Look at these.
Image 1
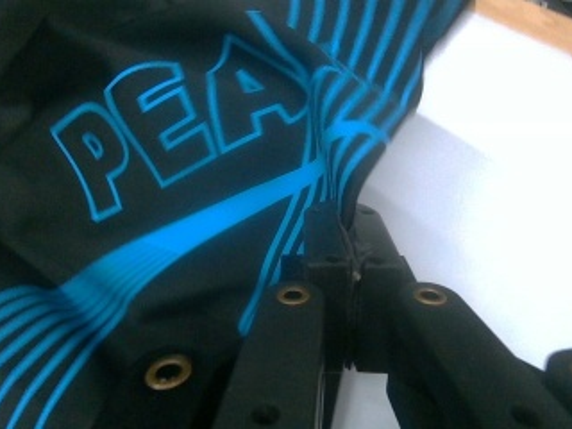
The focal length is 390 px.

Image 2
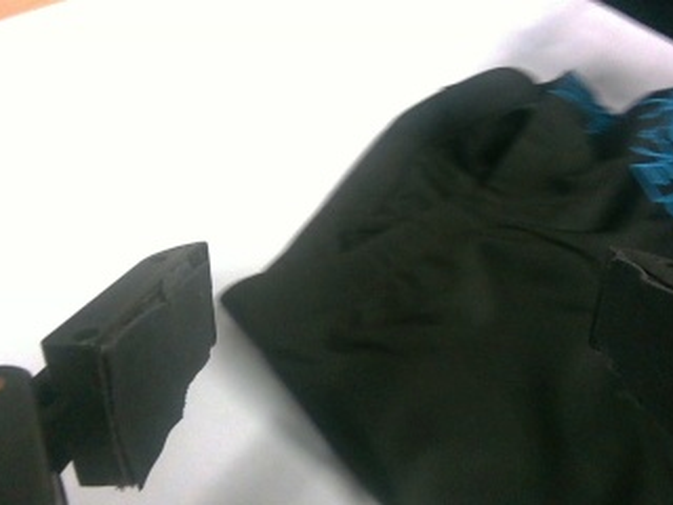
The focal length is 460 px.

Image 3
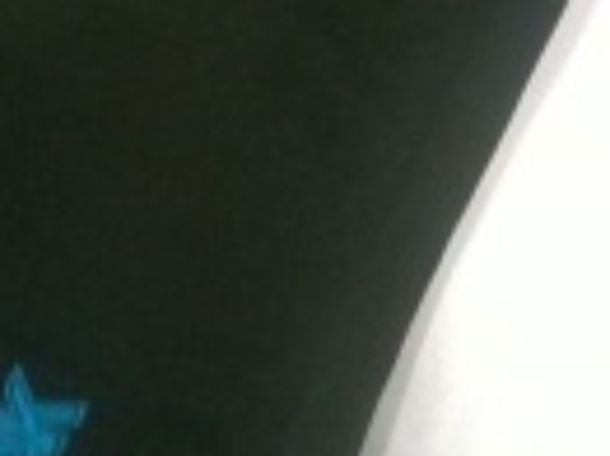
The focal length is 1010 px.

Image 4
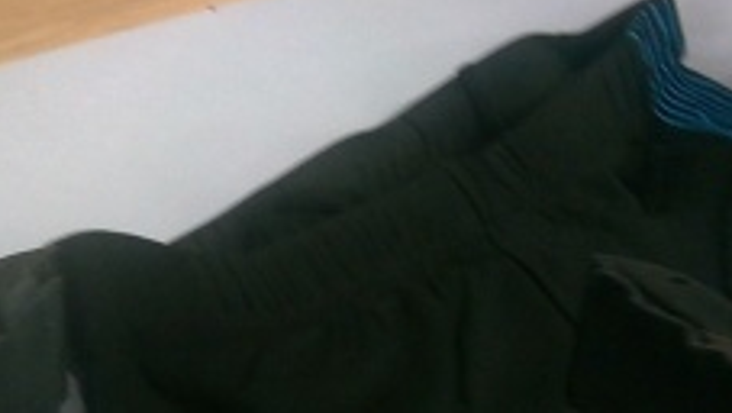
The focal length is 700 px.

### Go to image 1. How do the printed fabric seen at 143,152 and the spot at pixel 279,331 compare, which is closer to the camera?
spot at pixel 279,331

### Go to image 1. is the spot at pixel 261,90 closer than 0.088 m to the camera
No

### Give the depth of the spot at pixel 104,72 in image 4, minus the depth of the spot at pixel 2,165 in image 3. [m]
0.067

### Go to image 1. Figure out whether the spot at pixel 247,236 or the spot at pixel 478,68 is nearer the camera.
spot at pixel 247,236

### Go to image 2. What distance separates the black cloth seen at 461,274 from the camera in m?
0.226

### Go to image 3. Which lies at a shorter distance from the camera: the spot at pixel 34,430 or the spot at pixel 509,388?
spot at pixel 34,430

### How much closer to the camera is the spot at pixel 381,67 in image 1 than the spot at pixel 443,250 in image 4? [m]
0.042

